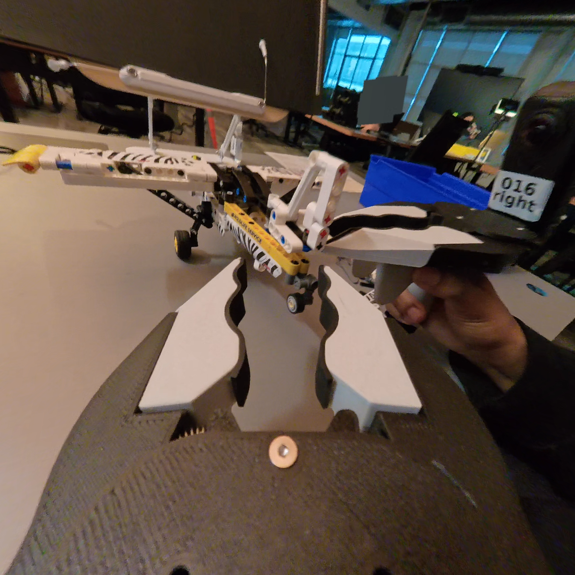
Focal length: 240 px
**the depth at point 472,166? (Unit: inches) Tell me briefly.**
Point 472,166 sits about 124.9 in away.

**In this image, is point 276,126 over 300 in away from the camera? Answer yes or no.**
No

**Point 357,306 or point 238,75: which one is farther away from the camera? Tell me briefly.**
Point 238,75.

**how far is it point 276,126 to point 357,306
(Unit: inches) Tell me briefly.**
About 221.8 in, straight-line.

